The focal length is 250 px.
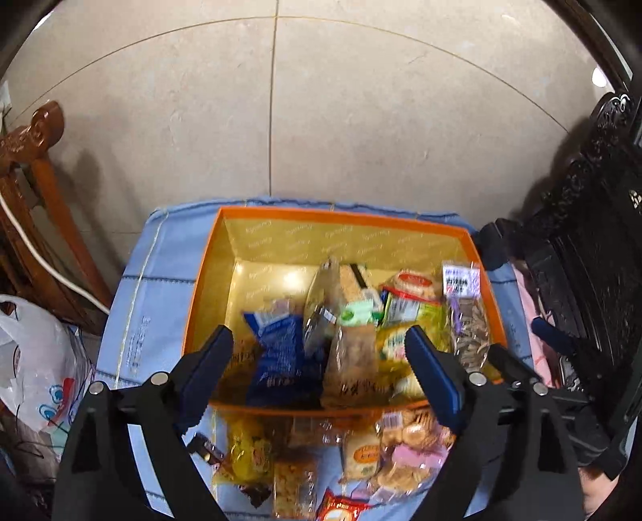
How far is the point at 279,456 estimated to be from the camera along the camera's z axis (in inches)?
7.96

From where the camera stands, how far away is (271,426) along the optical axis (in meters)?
0.216

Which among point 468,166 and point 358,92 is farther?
point 468,166

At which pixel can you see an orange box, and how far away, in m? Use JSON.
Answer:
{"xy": [341, 214], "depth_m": 0.285}

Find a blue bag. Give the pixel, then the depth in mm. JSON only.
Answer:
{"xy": [277, 352], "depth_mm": 207}

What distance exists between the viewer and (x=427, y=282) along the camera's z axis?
1.000 feet

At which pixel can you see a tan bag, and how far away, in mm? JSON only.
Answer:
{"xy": [353, 364], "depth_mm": 207}

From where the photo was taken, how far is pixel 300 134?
303mm

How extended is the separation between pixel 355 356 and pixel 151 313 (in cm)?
28.6

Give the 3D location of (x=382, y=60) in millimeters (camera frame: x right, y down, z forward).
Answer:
(75, -241, 210)

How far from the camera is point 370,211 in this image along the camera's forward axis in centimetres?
40.5

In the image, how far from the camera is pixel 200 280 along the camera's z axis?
216 millimetres

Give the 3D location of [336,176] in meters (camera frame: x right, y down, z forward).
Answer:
(0.027, -0.135, 0.363)

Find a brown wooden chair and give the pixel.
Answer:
(36,160)

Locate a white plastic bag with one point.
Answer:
(32, 360)

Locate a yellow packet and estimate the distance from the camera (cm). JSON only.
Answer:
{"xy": [249, 453], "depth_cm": 18.3}

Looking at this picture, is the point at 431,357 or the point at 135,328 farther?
the point at 135,328

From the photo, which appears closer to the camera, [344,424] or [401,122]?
[344,424]

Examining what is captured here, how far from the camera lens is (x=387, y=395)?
214 millimetres

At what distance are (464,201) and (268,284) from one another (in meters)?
0.375

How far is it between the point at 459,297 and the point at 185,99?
0.428 m

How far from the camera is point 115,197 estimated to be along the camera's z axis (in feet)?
1.180

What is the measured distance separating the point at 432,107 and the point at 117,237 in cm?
70.0
